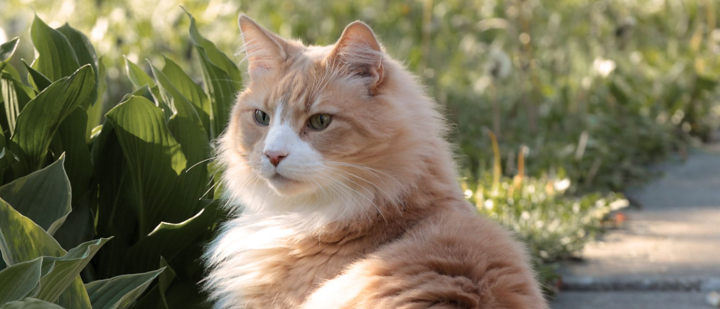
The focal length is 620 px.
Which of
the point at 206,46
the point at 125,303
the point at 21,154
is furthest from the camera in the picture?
the point at 206,46

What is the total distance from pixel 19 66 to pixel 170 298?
395 centimetres

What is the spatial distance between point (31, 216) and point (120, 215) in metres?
0.40

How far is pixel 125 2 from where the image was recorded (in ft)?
16.5

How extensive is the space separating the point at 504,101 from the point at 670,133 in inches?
57.0

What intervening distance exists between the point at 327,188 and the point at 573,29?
15.8ft

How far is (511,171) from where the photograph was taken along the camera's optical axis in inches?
160

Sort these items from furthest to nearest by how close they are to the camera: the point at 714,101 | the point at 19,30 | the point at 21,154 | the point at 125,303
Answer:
the point at 714,101 > the point at 19,30 > the point at 21,154 > the point at 125,303

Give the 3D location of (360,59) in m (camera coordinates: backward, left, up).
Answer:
(-1.94, 0.00, 0.30)

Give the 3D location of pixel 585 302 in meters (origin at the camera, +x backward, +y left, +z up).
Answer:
(-2.66, -0.97, -0.64)

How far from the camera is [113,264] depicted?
2.15m

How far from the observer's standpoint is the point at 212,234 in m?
2.30

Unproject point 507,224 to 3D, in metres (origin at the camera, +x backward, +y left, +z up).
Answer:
(-2.96, -0.71, -0.34)

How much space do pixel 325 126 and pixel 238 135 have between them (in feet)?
1.11

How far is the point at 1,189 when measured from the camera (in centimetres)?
184

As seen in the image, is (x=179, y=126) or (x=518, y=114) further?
(x=518, y=114)

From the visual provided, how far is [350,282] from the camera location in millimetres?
1692

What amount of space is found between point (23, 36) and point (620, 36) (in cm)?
504

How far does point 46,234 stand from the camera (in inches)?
62.1

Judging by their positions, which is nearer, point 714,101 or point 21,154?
point 21,154

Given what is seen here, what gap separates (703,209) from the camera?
375 centimetres

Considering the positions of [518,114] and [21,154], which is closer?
[21,154]

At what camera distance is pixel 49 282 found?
1457mm
